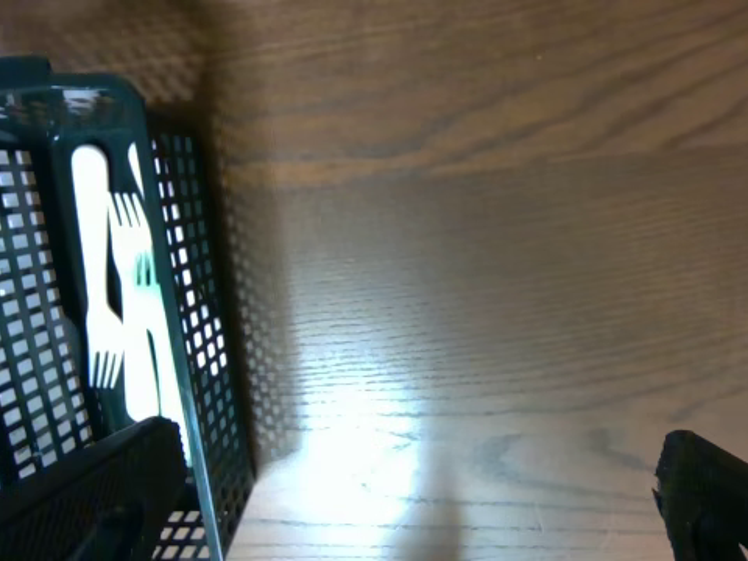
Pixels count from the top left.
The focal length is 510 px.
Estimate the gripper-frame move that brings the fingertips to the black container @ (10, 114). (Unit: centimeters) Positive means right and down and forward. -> -21.3, -4.0, +20.0
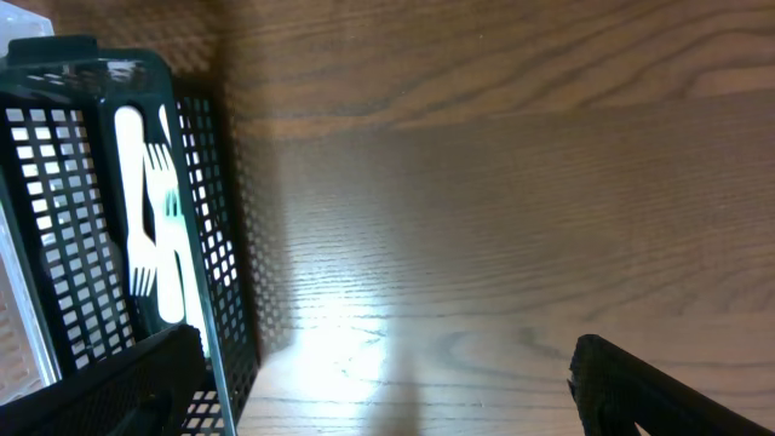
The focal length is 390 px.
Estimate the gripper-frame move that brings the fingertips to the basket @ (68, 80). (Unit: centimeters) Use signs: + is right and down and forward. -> -21.2, -4.6, +20.1
